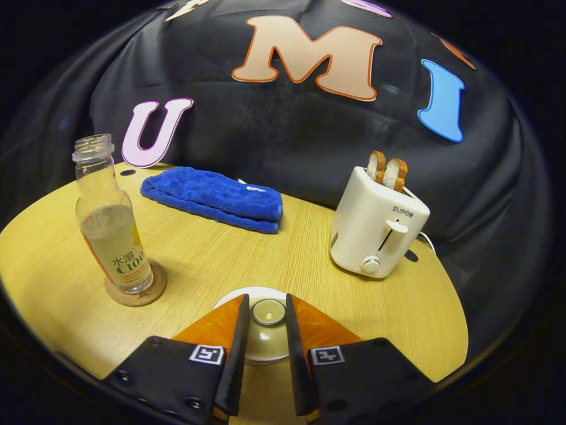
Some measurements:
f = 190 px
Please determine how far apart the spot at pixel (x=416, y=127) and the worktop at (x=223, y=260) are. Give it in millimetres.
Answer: 578mm
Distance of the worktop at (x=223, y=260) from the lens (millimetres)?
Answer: 275mm
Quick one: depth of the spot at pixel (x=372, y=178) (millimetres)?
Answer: 322mm
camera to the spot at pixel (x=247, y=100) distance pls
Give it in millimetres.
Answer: 445mm
